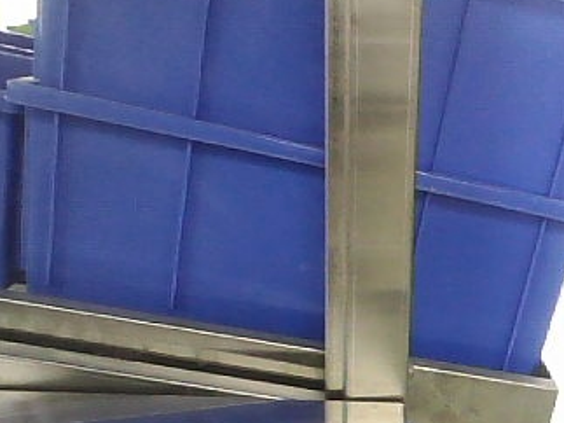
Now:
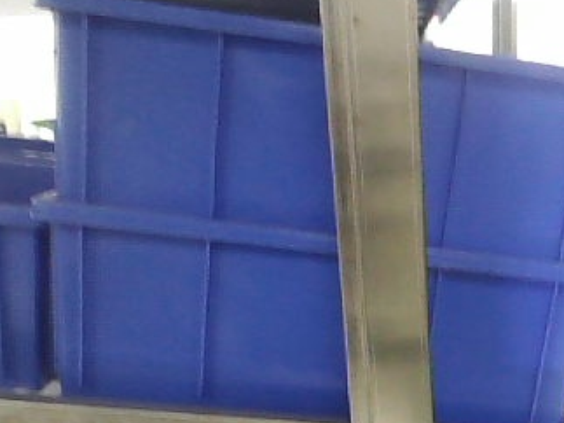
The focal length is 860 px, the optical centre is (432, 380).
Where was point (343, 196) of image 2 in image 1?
[334, 102]
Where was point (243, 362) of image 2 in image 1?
[218, 274]
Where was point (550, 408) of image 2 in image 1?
[527, 348]
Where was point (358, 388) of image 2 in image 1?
[336, 310]
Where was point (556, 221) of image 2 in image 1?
[550, 154]
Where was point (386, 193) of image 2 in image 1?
[380, 102]
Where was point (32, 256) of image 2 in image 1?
[2, 144]
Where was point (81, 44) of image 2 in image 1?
out of view
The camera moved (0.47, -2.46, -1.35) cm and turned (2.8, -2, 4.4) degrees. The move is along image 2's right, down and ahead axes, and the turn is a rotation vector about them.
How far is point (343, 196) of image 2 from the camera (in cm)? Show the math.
In image 1: (334, 102)
Lens distortion: small
Without the rotation = (334, 102) rotated by (-2.8, 2, -4.4) degrees = (346, 156)
Disparity in y = 156 - 196 = -40 px
Pixels from centre = 156 - 380 = -224 px
Depth = (focal length * move down - pixels from centre * move ahead) / disparity = (860 * (-2.46) - (-224) * (-1.35)) / (-40) = (-2115.6 - 302.4) / (-40) = -2418 / (-40) = 60.5 cm
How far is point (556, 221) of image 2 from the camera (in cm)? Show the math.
In image 1: (550, 154)
Lens distortion: small
Without the rotation = (550, 154) rotated by (-2.8, 2, -4.4) degrees = (563, 188)
Disparity in y = 188 - 221 = -33 px
Pixels from centre = 188 - 380 = -192 px
Depth = (focal length * move down - pixels from centre * move ahead) / disparity = (860 * (-2.46) - (-192) * (-1.35)) / (-33) = (-2115.6 - 259.2) / (-33) = -2374.8 / (-33) = 72.0 cm
